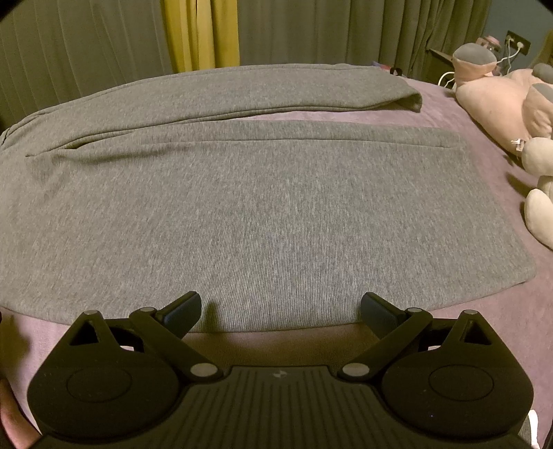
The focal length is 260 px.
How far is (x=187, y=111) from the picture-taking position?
0.308 meters

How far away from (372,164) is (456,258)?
0.426 ft

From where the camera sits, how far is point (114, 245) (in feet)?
0.610

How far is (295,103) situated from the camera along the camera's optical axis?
1.056ft

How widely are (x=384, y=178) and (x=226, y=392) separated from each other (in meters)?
0.247

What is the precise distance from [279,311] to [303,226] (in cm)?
7.3

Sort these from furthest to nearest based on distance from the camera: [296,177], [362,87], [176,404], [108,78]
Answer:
[108,78] > [362,87] > [296,177] > [176,404]

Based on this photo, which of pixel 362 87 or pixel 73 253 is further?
pixel 362 87

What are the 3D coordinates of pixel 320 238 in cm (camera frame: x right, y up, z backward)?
(3.0, -0.1, -20.0)

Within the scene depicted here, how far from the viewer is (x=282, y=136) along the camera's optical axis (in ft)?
0.904

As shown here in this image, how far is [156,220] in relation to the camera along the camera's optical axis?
0.202 metres

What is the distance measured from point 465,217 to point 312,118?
218 millimetres

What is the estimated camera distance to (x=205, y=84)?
0.371 metres

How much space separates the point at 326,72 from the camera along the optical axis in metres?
0.418

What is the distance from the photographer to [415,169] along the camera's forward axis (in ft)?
0.846

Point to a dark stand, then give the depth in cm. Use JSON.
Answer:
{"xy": [446, 62], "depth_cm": 85.7}

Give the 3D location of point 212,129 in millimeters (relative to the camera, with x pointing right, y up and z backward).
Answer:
(-80, 122, -268)

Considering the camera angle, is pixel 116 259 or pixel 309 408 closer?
pixel 309 408
